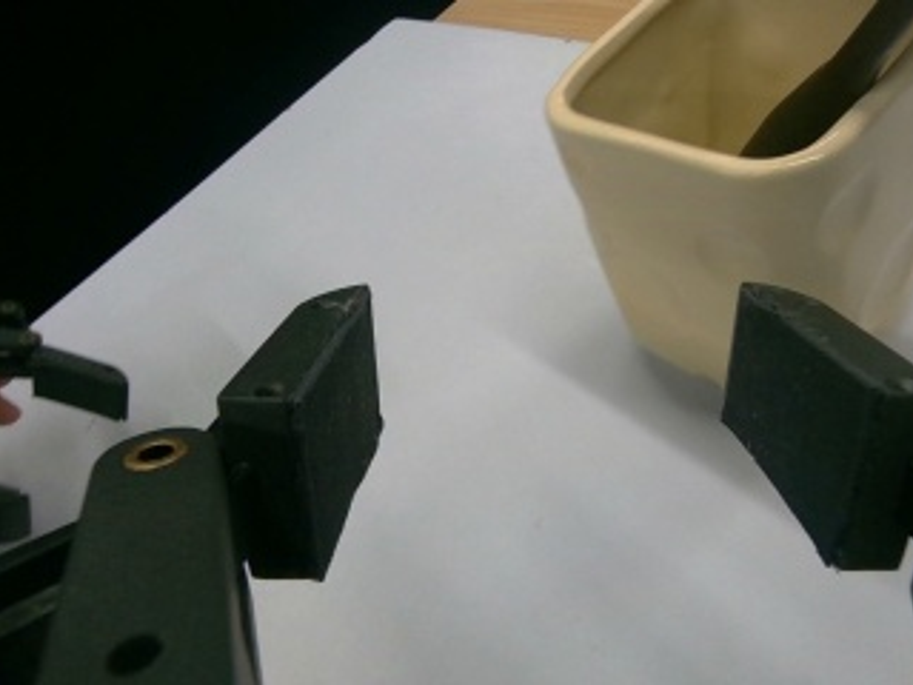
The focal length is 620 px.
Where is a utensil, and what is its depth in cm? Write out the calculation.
Location: (831, 69)
Edge pixels: (821, 63), (858, 99)
Span in the image = √((858 − 821)² + (99 − 63)²) = 52 px
True span ≈ 1.1 cm
Distance = focal length × true span / span in the image = 620 × 1.1 / 52 = 13.1 cm
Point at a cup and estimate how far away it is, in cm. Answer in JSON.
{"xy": [766, 215], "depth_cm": 13.2}
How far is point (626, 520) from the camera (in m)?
0.20
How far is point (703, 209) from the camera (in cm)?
14.3
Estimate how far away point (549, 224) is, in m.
0.30
